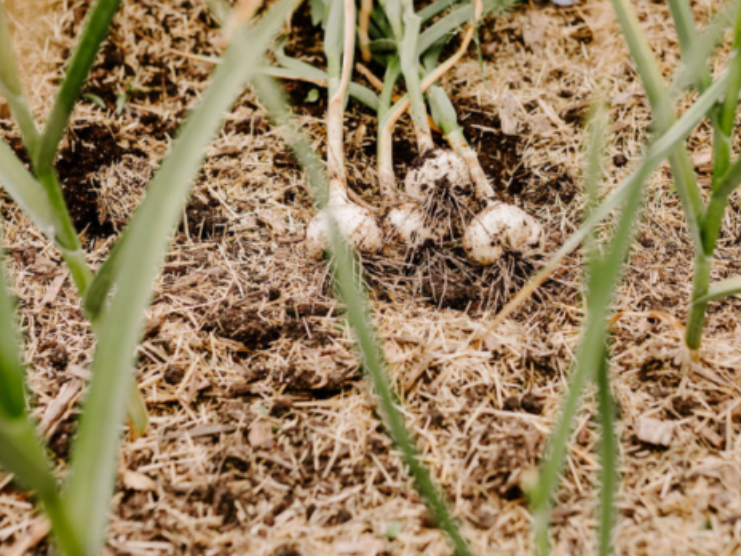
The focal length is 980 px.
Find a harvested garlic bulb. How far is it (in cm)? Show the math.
Position in the image: (500, 234)
Edges: (465, 245), (540, 224)
Span in the image = √((540 - 465)² + (245 - 224)²) = 78 px
Actual span ≈ 6.4 cm
Depth = focal length × actual span / span in the image = 980 × 6.4 / 78 = 80.4 cm
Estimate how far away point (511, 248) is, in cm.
80.5
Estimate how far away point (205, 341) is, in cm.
74.3
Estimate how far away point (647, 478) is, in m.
0.64
